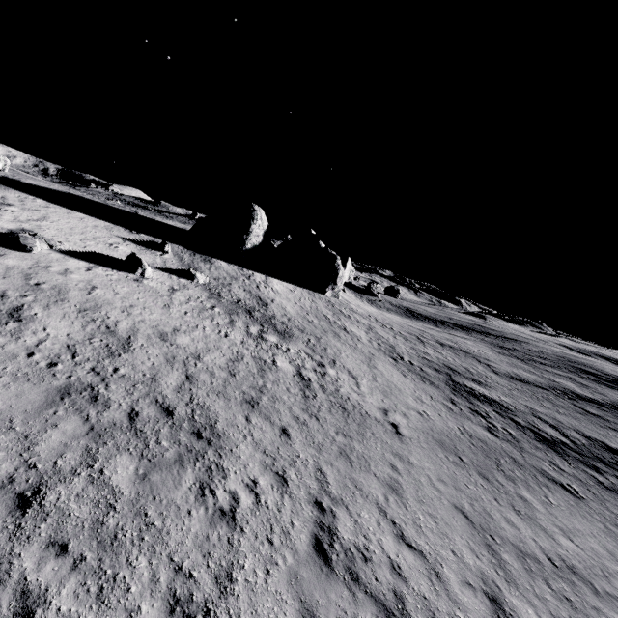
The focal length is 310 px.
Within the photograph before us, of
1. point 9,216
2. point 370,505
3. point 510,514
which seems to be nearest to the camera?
point 370,505

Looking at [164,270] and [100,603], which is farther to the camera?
[164,270]

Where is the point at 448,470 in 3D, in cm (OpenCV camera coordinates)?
(570, 661, 1262)

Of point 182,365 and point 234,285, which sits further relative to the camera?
point 234,285

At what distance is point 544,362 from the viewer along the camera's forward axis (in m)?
45.4

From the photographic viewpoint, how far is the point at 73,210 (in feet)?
84.2

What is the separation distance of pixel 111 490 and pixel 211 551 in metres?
2.62

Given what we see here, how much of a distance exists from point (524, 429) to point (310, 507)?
17.8 metres

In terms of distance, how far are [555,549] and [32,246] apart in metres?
25.3

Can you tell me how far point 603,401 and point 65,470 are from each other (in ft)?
143

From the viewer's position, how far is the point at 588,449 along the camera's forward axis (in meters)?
19.3

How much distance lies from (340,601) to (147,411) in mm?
7109

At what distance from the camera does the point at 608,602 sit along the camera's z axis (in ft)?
28.7

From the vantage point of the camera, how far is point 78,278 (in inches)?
624

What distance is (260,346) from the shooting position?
18.2m

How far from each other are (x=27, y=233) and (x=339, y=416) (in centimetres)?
2005

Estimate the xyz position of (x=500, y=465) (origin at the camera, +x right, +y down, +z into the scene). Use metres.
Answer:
(8.92, 7.30, 14.38)

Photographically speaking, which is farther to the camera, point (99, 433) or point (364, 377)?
point (364, 377)

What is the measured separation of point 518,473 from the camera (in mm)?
14180

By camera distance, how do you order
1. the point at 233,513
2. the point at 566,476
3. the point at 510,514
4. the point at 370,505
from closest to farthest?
the point at 233,513 → the point at 370,505 → the point at 510,514 → the point at 566,476

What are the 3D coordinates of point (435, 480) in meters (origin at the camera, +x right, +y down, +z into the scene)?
(4.82, 6.50, 11.72)

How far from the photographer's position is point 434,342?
3791cm

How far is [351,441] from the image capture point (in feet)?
40.3
